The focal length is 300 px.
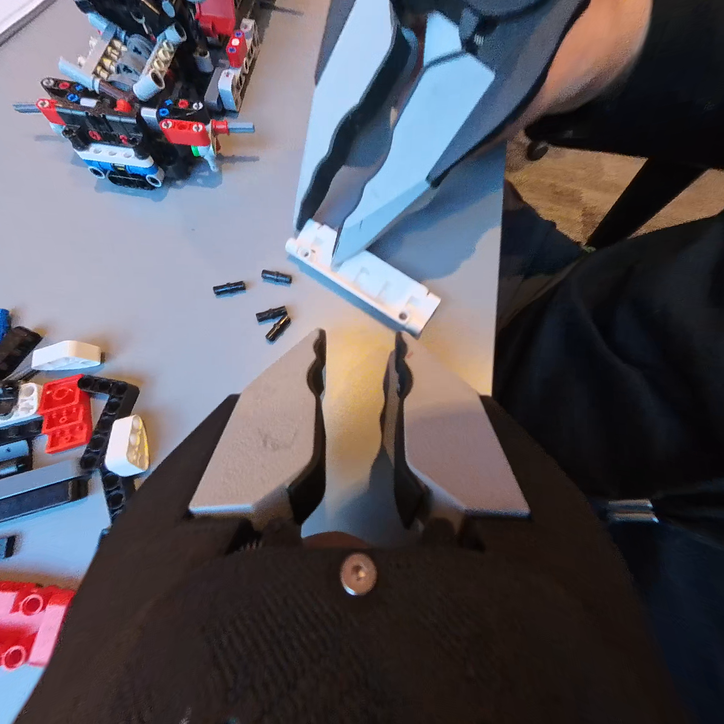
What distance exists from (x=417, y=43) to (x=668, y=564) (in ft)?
0.793

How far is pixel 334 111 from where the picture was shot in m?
0.141

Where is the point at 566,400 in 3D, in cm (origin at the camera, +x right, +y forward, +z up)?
(10.9, 16.2, -2.1)

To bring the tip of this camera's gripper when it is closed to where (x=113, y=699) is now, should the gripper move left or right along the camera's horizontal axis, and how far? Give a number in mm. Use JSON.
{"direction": "left", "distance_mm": 31}

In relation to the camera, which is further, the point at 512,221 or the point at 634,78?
the point at 512,221

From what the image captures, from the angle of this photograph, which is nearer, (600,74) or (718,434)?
(718,434)

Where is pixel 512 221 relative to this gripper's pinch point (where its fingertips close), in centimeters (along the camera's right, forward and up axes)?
(15.6, 16.2, 13.0)

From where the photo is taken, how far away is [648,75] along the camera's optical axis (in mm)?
185

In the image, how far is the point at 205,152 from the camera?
172mm

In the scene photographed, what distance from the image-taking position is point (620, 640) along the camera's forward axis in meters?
0.046

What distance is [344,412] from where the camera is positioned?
154 millimetres

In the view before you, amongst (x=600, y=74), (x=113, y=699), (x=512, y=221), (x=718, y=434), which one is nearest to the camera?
(x=113, y=699)

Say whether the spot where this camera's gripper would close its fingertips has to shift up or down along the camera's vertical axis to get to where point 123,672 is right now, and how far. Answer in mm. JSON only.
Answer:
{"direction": "down", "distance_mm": 56}

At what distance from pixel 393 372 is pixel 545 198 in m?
1.286

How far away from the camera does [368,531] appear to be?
13.8cm

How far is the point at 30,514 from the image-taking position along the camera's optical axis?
12.9 centimetres

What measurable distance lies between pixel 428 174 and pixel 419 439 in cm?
11.5

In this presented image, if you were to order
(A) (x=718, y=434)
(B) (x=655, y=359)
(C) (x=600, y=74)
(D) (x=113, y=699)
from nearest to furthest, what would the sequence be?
1. (D) (x=113, y=699)
2. (A) (x=718, y=434)
3. (B) (x=655, y=359)
4. (C) (x=600, y=74)

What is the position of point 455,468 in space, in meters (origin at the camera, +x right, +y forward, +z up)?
(0.022, 0.071, -0.025)

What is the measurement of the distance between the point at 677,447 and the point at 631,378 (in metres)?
0.034

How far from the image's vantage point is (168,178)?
7.31 inches

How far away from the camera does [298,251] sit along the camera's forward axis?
0.172m

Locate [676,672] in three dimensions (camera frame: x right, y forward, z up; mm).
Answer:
(112, 108, -111)

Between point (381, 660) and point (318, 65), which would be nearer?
point (381, 660)

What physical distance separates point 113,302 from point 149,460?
0.087 metres

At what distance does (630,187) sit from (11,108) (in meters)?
0.562

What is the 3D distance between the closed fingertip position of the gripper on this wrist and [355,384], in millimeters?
28
